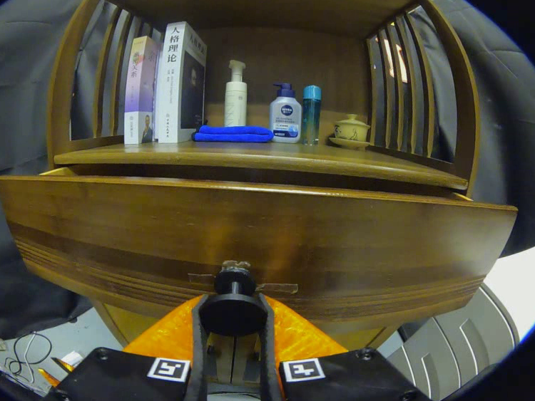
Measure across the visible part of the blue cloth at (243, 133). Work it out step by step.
Physical size ≈ 13.3 cm
Edge pixels: (195, 133), (272, 134)
Size in the image = sqrt((272 - 195)^2 + (134 - 133)^2) = 77 px
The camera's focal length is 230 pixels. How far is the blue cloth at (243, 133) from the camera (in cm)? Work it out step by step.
Distance from the camera = focal length * physical size / size in the image = 230 * 13.3 / 77 = 39.7 cm
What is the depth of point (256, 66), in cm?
46.3
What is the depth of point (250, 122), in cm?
51.9
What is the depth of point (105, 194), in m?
0.14
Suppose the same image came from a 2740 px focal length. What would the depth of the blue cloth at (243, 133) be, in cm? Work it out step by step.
Distance from the camera = focal length * physical size / size in the image = 2740 * 13.3 / 77 = 473.3 cm
